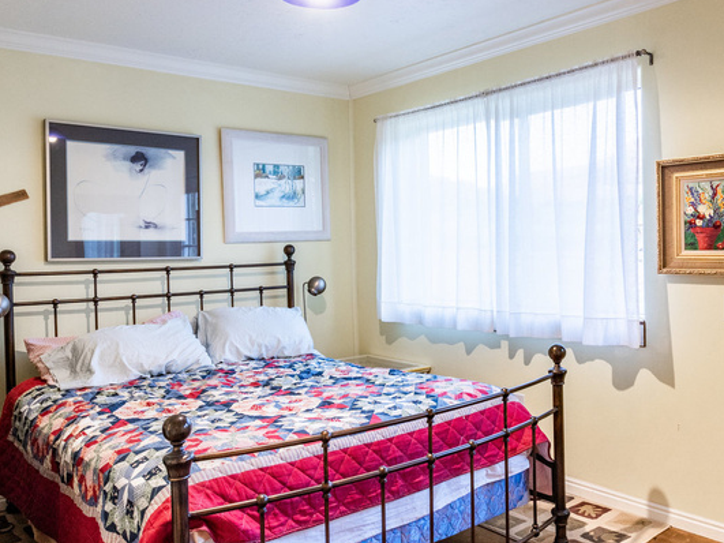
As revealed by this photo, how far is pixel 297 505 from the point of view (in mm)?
2197

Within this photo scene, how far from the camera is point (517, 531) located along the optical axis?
3150 mm

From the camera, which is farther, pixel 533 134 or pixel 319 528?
pixel 533 134

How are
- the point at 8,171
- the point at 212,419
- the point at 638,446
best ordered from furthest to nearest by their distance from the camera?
the point at 8,171, the point at 638,446, the point at 212,419

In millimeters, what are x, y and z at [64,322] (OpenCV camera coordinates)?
(-1640, 283, 3961)

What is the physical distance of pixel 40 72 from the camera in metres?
3.88

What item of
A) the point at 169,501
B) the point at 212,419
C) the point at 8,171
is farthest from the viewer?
the point at 8,171

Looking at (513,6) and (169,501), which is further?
(513,6)

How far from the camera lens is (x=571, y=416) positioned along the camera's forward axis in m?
3.57

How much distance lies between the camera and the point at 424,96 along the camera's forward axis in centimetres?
439

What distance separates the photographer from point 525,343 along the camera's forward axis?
3.80m

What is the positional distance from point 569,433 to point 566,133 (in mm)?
1608

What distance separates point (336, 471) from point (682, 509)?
181cm

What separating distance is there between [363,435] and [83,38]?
9.25ft

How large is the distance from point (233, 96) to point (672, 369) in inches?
124

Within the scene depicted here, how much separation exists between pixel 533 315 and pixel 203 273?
2.09m

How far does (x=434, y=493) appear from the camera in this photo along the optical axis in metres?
2.55

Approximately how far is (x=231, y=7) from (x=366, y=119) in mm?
1723

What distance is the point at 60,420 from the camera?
2.91 m

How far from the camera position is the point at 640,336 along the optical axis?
3.16 meters

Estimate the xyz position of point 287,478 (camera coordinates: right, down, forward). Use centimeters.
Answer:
(-23, 66, 222)

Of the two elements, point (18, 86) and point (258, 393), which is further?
point (18, 86)

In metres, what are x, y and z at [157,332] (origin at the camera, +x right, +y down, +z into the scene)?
(-1.07, 0.32, 3.74)
